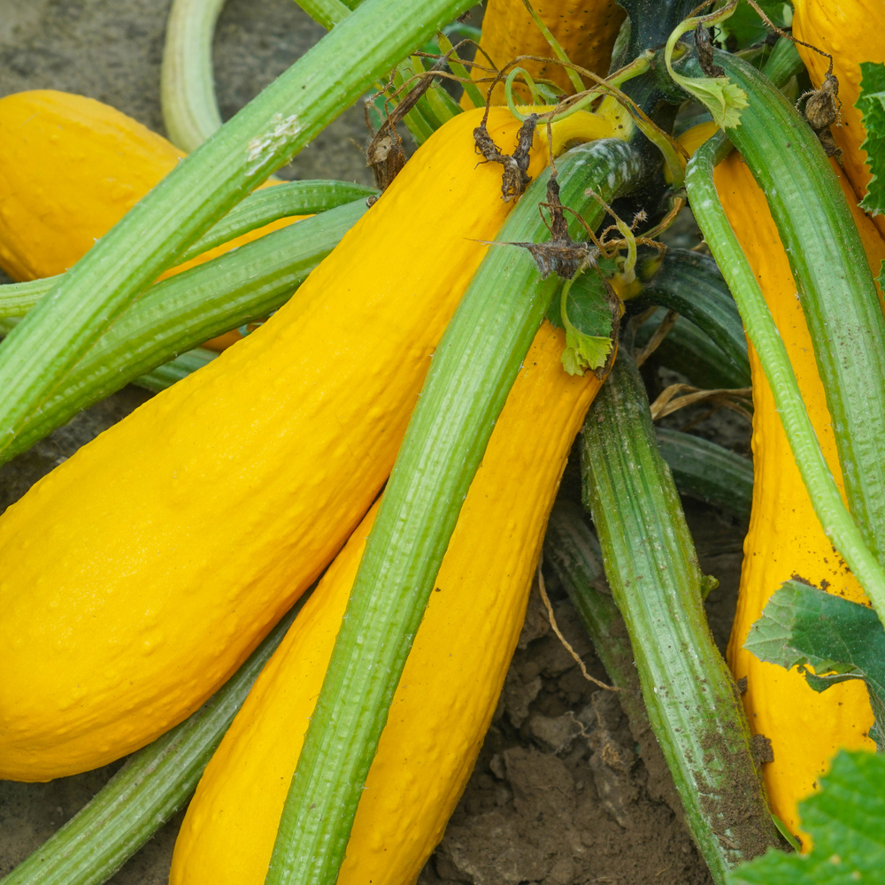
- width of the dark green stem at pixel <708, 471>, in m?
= 0.023
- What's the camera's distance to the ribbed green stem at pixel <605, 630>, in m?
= 0.497
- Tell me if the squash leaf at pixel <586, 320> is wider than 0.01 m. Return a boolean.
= True
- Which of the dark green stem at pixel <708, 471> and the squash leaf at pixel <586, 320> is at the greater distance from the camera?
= dark green stem
